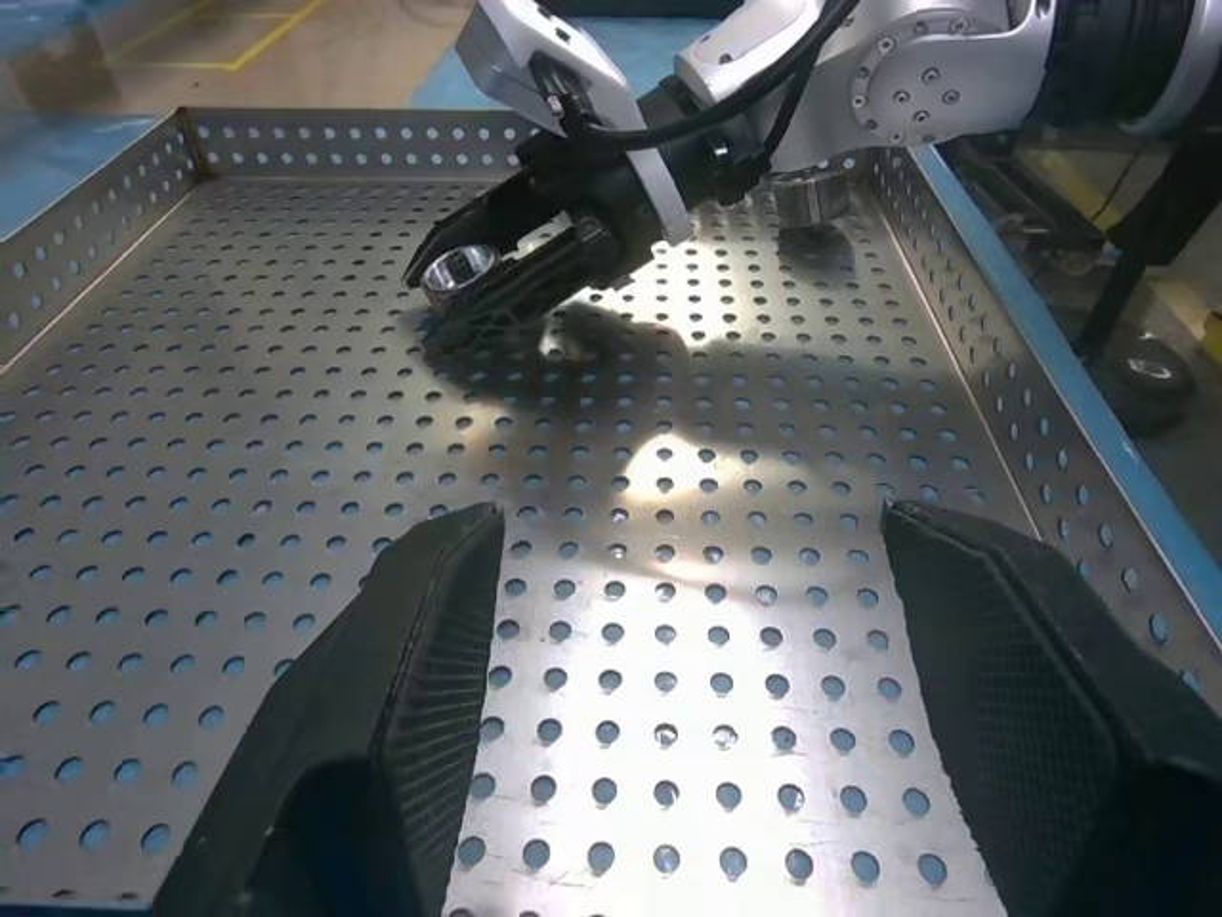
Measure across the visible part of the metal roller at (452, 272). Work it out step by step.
Real size ≈ 3.2 cm
Edge pixels: (426, 296), (484, 245)
Size in the image = √((484 - 426)² + (296 - 245)²) = 77 px
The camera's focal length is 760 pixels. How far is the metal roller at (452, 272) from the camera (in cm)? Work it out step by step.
Distance = focal length · real size / size in the image = 760 · 3.2 / 77 = 31.6 cm
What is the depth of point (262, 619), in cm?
21.8
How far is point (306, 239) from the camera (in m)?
0.386
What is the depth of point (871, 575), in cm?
22.5
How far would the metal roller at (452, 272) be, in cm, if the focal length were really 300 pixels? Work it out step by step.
Distance = focal length · real size / size in the image = 300 · 3.2 / 77 = 12.5 cm
